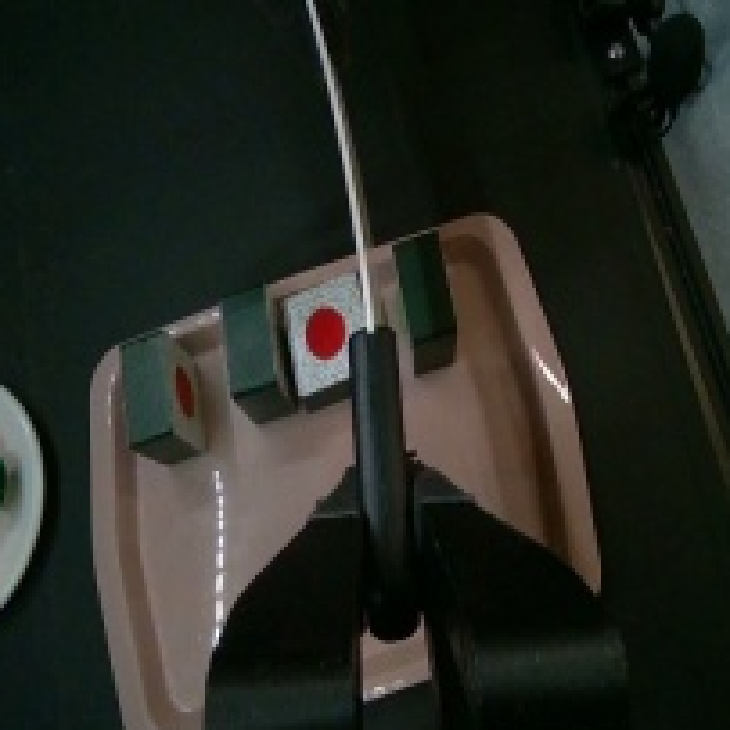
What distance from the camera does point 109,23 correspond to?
1.073 feet

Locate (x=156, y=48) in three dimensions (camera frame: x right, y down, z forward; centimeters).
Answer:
(-11.5, -13.1, 32.0)

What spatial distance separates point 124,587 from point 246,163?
167 millimetres

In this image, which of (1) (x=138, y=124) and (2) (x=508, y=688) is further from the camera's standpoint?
(1) (x=138, y=124)

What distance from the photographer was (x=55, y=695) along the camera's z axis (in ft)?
0.831

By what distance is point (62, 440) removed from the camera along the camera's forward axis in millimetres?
278

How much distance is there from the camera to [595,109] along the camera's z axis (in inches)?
11.08

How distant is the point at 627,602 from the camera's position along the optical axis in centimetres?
23.3

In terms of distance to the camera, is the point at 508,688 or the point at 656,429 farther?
the point at 656,429

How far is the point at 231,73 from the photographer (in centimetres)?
31.0

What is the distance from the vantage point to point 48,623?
261 millimetres

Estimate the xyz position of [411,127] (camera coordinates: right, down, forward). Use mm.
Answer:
(24, -90, 291)

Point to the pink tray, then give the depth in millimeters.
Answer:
[530,307], 253 millimeters

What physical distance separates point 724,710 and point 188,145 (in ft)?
1.047

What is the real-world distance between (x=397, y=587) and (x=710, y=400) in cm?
20.6

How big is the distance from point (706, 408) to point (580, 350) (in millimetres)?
57

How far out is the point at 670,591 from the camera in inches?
9.14
